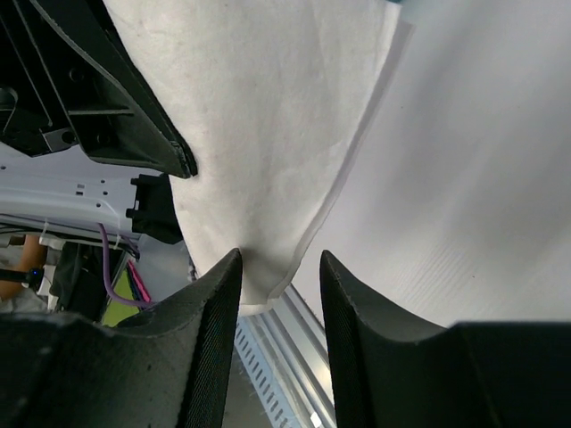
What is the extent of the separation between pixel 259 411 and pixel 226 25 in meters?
0.43

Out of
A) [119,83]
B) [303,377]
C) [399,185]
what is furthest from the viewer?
[303,377]

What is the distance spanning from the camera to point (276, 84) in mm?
107

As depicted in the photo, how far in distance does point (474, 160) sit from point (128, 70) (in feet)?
0.90

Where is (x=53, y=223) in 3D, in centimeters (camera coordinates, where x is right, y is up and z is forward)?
(-50.2, -2.1, 74.6)

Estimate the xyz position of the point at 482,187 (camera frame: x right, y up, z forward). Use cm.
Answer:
(16.1, 2.1, 28.6)

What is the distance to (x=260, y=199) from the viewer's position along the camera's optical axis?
0.13 m

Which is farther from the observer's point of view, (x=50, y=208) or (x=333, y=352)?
(x=50, y=208)

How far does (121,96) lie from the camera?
0.462 ft

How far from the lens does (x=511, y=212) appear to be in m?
0.27

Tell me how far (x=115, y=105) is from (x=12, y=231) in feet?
2.40

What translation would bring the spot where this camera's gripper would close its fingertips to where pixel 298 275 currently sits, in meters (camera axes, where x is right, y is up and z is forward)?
(0.017, -0.056, 0.273)

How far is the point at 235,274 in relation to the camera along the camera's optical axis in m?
0.12

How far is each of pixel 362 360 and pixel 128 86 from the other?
0.12 m

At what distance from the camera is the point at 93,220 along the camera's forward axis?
47.6 centimetres

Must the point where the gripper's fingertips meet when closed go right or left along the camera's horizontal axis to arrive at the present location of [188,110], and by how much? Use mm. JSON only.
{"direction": "left", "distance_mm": 30}

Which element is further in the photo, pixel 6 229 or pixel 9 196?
pixel 6 229

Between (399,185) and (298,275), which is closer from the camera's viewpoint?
(399,185)

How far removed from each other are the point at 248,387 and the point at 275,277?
0.36 meters

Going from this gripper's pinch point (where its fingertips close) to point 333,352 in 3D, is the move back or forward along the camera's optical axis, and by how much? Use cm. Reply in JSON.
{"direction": "back", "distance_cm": 4.7}

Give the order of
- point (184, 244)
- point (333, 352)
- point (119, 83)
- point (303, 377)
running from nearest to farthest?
point (333, 352), point (119, 83), point (303, 377), point (184, 244)

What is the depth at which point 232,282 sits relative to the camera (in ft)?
0.38

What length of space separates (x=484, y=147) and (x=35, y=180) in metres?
0.51

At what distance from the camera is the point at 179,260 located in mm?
668

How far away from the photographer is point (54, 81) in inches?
6.11

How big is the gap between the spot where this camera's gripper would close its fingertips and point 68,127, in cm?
12.7

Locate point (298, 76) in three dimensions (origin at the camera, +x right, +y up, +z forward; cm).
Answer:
(0.3, 4.1, 10.4)
